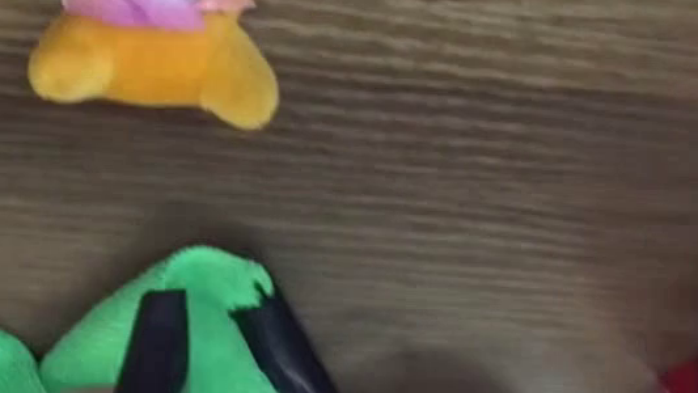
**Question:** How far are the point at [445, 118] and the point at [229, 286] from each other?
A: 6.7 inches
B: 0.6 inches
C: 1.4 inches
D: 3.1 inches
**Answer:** D

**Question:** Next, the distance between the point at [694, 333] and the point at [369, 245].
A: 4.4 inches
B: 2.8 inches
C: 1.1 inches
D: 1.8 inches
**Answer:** A

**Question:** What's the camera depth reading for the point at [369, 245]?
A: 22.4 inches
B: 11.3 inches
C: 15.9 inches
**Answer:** B

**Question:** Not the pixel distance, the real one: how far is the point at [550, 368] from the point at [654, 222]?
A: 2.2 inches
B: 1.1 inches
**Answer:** A

